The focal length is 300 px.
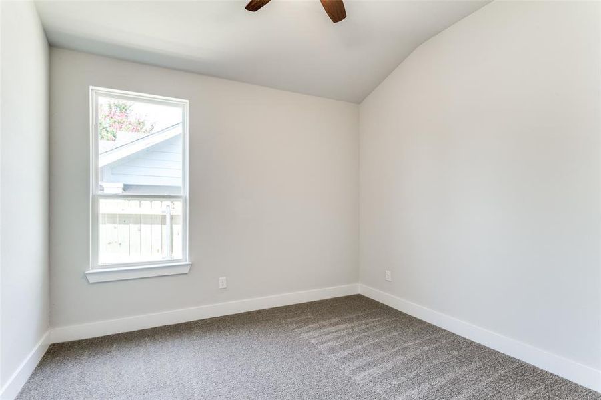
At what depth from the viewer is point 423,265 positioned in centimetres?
309

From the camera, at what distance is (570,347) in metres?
2.04

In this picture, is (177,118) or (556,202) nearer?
(556,202)

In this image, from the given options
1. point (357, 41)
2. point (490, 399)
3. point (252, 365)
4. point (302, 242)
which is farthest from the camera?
point (302, 242)

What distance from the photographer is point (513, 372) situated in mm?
2113

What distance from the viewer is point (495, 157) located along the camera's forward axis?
8.14ft

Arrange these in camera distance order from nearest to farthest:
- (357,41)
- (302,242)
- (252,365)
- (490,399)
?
(490,399)
(252,365)
(357,41)
(302,242)

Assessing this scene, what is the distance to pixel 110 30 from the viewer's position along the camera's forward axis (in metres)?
2.39

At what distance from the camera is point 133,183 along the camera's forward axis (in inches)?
111

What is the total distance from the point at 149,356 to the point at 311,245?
1985mm

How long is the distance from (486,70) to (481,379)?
7.75ft

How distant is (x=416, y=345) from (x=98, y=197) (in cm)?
303

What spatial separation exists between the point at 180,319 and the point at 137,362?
716 mm

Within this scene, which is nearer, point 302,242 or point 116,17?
point 116,17

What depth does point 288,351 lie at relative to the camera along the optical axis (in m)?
2.42

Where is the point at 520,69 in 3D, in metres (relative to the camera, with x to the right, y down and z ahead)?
(1.68, -1.00, 2.31)

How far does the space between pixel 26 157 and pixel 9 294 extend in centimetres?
88

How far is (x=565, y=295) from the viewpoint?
2.07 m

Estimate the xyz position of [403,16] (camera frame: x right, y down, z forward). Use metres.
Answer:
(0.90, -1.60, 2.63)

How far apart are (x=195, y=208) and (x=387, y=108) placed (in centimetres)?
241

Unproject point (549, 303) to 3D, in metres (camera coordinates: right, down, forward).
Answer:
(1.76, 0.73, 2.15)

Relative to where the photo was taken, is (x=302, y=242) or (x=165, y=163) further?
(x=302, y=242)

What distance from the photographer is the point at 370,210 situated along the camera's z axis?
12.5 feet
